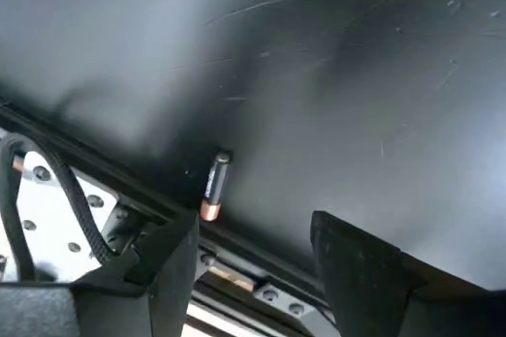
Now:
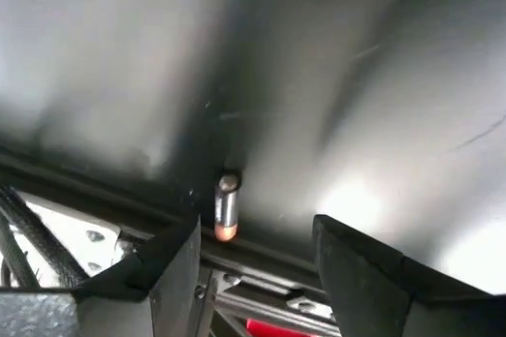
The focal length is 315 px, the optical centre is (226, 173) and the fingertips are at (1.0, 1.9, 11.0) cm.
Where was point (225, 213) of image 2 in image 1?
[214, 189]
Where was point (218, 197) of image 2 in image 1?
[212, 169]
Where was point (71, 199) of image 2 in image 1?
[82, 165]
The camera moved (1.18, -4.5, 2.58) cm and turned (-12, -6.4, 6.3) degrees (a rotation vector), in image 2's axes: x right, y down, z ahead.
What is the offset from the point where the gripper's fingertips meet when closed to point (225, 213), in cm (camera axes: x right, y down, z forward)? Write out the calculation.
In image 1: (214, 189)
Lens distortion: small
Without the rotation = (214, 189) rotated by (12, 6.4, -6.3) degrees = (248, 122)
Parallax in y = 122 - 213 = -91 px
Pixels from centre = 122 - 173 = -51 px
Depth = (focal length · move down - pixels from centre · move ahead) / parallax = (315 · (-4.5) - (-51) · 2.58) / (-91) = (-1417.5 - (-131.58)) / (-91) = -1285.92 / (-91) = 14.1 cm
Right of the camera = (x - centre x) · depth / focal length = (225 - 226) · 14.1 / 315 = 0.0 cm
Down from the camera = (y - centre y) · depth / focal length = (213 - 173) · 14.1 / 315 = 1.8 cm
Offset = (right, down, depth) - fingertips = (0.0, 1.8, 14.1) - (1.0, 1.9, 11.0) = (-1.0, -0.1, 3.1) cm
If I closed now, would that point be between the fingertips? no
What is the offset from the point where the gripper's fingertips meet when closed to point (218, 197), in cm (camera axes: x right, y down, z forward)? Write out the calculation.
In image 1: (212, 169)
Lens distortion: small
Without the rotation = (212, 169) rotated by (12, 6.4, -6.3) degrees = (243, 102)
Parallax in y = 102 - 197 = -95 px
Pixels from centre = 102 - 173 = -71 px
Depth = (focal length · move down - pixels from centre · move ahead) / parallax = (315 · (-4.5) - (-71) · 2.58) / (-95) = (-1417.5 - (-183.18)) / (-95) = -1234.32 / (-95) = 13.0 cm
Right of the camera = (x - centre x) · depth / focal length = (218 - 226) · 13.0 / 315 = -0.3 cm
Down from the camera = (y - centre y) · depth / focal length = (197 - 173) · 13.0 / 315 = 1.0 cm
Offset = (right, down, depth) - fingertips = (-0.3, 1.0, 13.0) - (1.0, 1.9, 11.0) = (-1.3, -0.9, 2.0) cm
If I closed now, would that point be between the fingertips? no
